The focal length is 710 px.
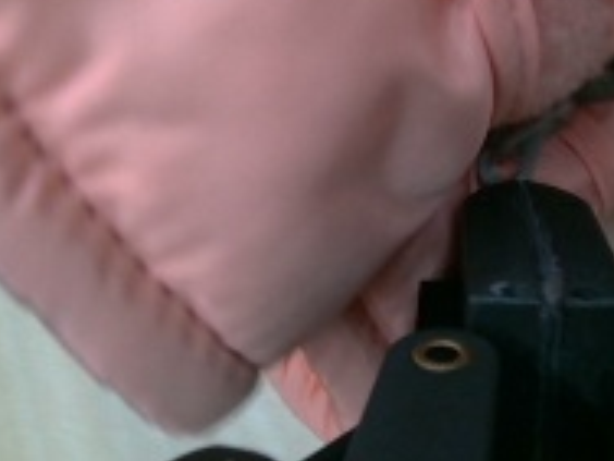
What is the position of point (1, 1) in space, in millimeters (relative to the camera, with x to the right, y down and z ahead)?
(-29, -22, 73)

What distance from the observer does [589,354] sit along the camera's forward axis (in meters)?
0.071

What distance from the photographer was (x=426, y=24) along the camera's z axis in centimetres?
7.4

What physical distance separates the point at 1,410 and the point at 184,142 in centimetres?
11.1

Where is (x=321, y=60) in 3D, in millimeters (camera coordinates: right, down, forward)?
(2, -20, 85)

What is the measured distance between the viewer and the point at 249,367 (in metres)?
0.086

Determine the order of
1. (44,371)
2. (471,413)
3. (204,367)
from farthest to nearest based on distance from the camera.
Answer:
1. (44,371)
2. (204,367)
3. (471,413)

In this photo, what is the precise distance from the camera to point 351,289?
0.086 meters

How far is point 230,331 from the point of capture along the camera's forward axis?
0.081 meters

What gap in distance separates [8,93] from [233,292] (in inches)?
1.18

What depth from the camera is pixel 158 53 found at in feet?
0.243

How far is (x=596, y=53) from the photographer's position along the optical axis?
81 millimetres

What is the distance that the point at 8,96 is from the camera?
77 mm

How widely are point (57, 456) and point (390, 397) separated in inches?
4.35

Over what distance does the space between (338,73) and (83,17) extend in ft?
0.088

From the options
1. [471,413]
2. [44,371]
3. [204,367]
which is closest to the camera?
[471,413]

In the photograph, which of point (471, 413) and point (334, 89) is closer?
point (471, 413)

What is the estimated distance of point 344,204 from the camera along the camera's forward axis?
0.079 m

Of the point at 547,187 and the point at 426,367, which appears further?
the point at 547,187

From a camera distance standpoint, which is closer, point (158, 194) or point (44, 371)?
point (158, 194)

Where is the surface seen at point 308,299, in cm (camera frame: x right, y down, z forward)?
(0.1, 0.8, 8.3)
